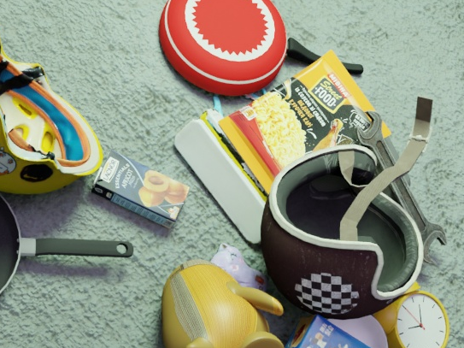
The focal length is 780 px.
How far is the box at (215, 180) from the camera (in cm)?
120.3
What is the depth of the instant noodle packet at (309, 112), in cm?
118.7
